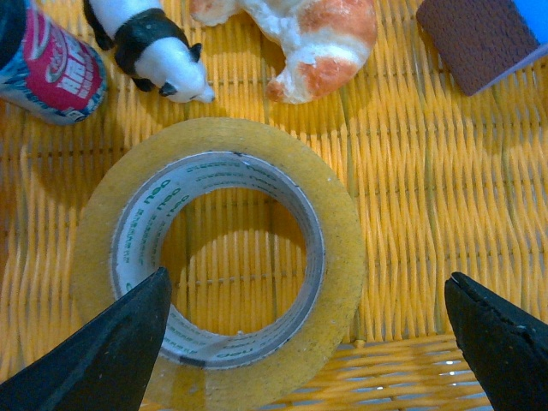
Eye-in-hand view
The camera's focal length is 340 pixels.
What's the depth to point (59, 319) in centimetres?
17.2
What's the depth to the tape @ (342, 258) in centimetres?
12.7
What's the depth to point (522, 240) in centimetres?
18.4
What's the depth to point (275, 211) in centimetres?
18.2
